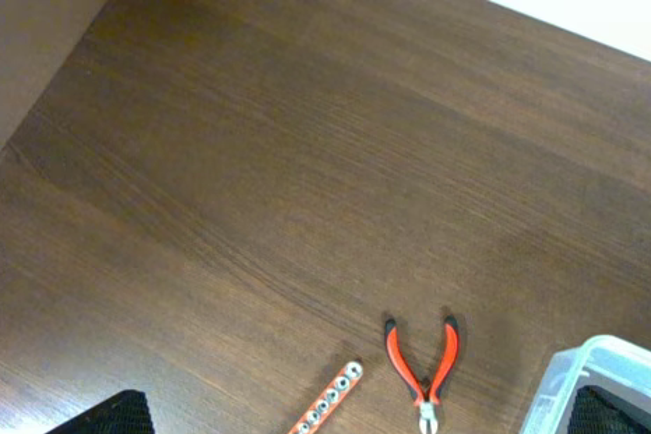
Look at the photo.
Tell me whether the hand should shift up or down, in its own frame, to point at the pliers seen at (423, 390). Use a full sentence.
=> To aim directly at the pliers seen at (423, 390), the end effector must shift, in its own frame, down.
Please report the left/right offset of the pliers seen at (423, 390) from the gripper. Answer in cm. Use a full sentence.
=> The sideways correction needed to align the end effector with the pliers seen at (423, 390) is 5.7cm to the right.
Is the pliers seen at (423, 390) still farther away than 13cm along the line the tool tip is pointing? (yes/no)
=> Yes
